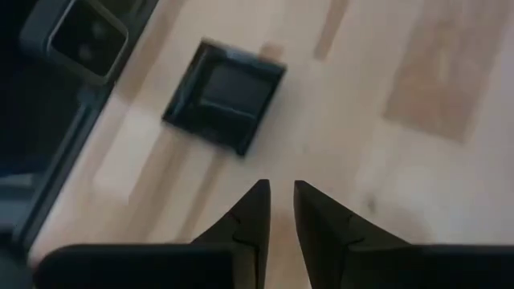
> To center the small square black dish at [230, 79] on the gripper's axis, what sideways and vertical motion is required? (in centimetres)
Left: 2.9 centimetres and up: 3.6 centimetres.
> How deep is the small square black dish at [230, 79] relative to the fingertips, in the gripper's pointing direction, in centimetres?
About 8.3 centimetres.
